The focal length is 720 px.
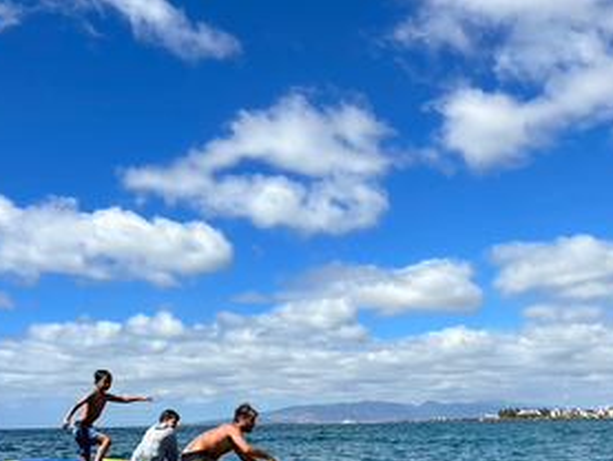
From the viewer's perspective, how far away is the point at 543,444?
58314 mm

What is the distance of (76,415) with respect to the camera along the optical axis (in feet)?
39.3

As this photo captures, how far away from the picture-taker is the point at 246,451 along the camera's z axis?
39.8ft

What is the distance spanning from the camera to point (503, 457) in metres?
41.3

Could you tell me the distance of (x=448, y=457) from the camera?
4148 centimetres

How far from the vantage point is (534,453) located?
45.2 metres
